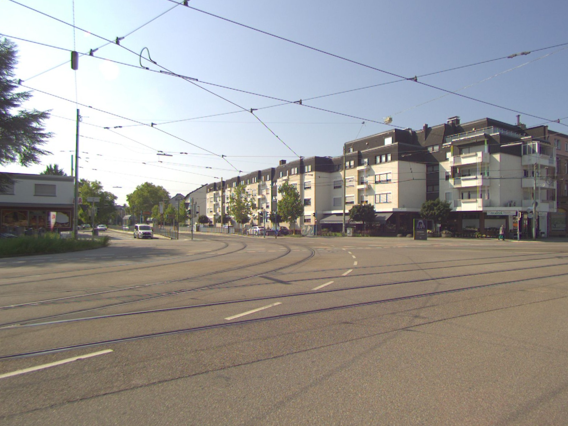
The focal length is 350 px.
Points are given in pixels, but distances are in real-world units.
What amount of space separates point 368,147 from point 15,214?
4776 cm

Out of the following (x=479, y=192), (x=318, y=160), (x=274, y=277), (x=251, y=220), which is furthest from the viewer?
(x=251, y=220)

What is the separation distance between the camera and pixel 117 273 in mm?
10532

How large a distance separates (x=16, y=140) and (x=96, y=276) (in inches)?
918

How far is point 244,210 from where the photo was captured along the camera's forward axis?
210 ft

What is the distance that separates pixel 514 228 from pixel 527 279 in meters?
42.2

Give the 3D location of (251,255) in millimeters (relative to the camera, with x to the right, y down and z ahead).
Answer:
(-1587, 1961, 16935)

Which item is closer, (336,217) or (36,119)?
(36,119)

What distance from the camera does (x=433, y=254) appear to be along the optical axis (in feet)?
59.8

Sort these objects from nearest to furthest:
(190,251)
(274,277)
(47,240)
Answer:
1. (274,277)
2. (190,251)
3. (47,240)

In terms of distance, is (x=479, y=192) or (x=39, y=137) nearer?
(x=39, y=137)

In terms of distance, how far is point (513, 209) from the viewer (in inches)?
1712

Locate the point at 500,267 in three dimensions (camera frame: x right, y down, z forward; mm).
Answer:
(7899, 1897, 13241)

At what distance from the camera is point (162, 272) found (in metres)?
10.8

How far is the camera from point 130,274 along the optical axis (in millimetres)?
10331

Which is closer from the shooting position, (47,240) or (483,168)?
(47,240)

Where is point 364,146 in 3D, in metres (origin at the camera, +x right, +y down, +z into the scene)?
(13.03, -10.40, 58.31)

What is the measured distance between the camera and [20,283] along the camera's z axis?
8.51 meters

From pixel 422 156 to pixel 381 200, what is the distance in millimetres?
8735

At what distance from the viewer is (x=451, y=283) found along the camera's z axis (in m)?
9.52

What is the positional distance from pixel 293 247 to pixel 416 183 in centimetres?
3515

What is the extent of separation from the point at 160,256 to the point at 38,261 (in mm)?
4694

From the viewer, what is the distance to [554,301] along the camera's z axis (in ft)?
24.2
